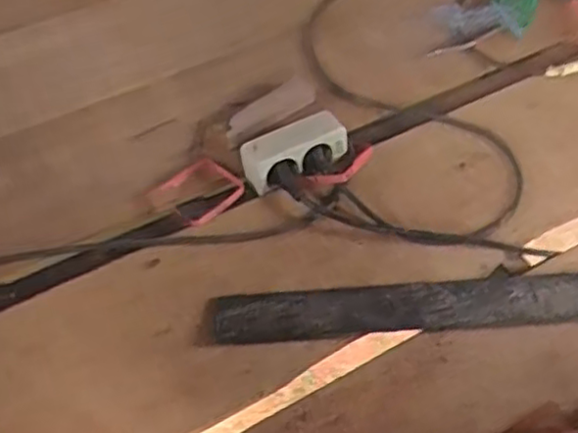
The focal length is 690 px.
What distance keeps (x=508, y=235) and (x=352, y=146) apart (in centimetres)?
18.9

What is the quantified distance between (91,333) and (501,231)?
1.299ft

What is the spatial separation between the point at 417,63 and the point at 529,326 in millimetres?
354

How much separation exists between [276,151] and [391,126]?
169mm

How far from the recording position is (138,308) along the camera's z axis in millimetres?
627

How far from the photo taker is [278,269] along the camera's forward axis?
66.4 centimetres

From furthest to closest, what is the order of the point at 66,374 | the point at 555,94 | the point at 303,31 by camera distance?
the point at 303,31 → the point at 555,94 → the point at 66,374

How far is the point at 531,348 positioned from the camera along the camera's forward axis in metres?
0.590

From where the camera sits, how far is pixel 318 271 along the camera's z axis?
2.185 feet

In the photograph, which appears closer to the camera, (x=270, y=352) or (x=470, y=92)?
(x=270, y=352)

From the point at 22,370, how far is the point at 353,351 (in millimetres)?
292

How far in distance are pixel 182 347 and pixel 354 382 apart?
0.507 feet

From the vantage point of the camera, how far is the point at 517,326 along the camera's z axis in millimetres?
603

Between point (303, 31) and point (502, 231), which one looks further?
point (303, 31)

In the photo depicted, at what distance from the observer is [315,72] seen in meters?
0.747

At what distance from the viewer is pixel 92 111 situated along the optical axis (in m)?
0.773

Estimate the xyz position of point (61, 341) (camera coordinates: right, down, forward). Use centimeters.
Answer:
(-20.3, 11.2, 61.3)

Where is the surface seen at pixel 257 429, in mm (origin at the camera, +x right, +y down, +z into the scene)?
(-27, 178, 568)

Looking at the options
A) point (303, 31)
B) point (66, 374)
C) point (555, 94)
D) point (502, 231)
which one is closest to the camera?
point (66, 374)

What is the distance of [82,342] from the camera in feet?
2.006

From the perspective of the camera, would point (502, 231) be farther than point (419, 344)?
Yes

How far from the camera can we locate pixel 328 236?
2.211ft

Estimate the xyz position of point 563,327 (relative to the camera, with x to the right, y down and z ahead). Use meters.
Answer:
(0.245, 0.099, 0.603)
